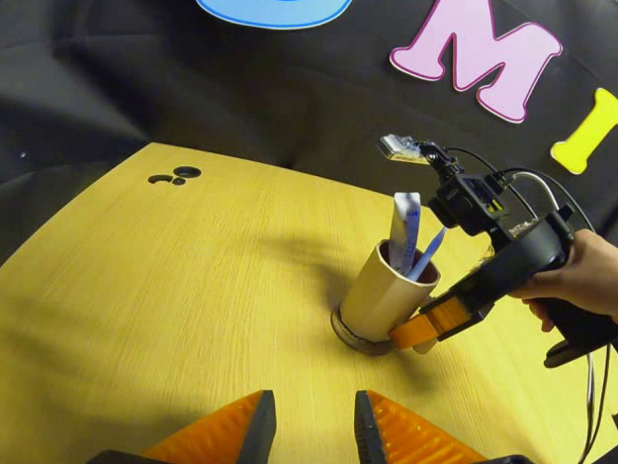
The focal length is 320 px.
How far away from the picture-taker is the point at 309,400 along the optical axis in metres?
0.239

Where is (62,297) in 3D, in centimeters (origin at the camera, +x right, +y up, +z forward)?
(-25.5, -6.9, 24.7)

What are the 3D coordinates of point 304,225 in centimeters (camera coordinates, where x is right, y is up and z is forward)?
(-0.8, 1.3, 51.2)

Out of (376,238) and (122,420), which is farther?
(376,238)

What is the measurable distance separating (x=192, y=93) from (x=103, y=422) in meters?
0.633

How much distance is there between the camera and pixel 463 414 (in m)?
0.249

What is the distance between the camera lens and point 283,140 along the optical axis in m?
0.660

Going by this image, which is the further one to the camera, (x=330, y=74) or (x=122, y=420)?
(x=330, y=74)

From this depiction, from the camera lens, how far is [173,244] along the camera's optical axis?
1.232 ft

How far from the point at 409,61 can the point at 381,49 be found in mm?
61

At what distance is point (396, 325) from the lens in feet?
0.978

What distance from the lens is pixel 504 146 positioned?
2.059ft

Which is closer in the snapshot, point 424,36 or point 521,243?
point 521,243

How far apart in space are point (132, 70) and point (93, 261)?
0.471m

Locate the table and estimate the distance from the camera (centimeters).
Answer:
(135,288), 29.5 centimeters

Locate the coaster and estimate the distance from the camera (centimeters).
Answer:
[355, 342], 31.1 centimeters

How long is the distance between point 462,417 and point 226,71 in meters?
0.714

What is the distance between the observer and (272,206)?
540 mm

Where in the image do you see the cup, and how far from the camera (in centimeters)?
[383,298], 28.8 centimeters

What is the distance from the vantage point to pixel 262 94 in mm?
574
